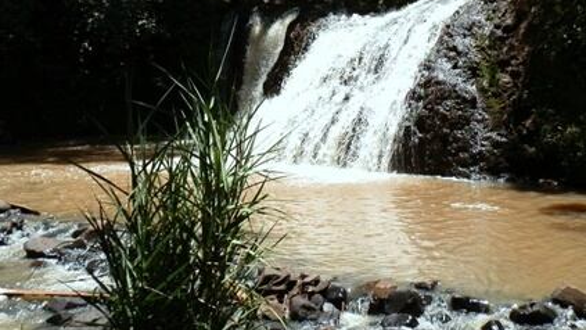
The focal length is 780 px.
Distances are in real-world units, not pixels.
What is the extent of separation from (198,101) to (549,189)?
7.81m

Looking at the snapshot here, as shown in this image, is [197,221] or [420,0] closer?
[197,221]

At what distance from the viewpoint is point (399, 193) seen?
10.2 m

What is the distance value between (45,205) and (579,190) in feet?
22.6

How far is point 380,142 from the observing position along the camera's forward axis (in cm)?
1244

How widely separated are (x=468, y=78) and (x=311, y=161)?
2.96 metres

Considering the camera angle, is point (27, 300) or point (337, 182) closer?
point (27, 300)

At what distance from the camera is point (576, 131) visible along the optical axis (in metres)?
10.4

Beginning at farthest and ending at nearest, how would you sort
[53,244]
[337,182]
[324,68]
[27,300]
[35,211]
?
[324,68]
[337,182]
[35,211]
[53,244]
[27,300]

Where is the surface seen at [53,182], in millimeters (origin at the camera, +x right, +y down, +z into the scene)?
(-3571, 255, 11646)

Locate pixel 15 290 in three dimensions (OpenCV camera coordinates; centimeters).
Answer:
(-212, 96, 603)

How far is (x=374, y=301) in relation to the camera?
5470 mm

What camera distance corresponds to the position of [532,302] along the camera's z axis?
5.37 m

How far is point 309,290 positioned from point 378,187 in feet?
16.8

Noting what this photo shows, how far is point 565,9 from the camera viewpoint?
11134 millimetres

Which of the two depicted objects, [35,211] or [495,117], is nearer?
[35,211]

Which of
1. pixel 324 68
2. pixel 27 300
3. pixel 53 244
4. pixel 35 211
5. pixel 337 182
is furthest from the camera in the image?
pixel 324 68

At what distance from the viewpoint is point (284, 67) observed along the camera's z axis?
16.2 meters

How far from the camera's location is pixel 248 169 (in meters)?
3.56

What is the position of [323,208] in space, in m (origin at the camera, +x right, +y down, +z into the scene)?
(0.36, 0.52, 9.28)

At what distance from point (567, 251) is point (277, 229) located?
289 cm

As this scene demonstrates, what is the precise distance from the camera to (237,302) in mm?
3590

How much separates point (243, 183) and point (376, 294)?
2293mm
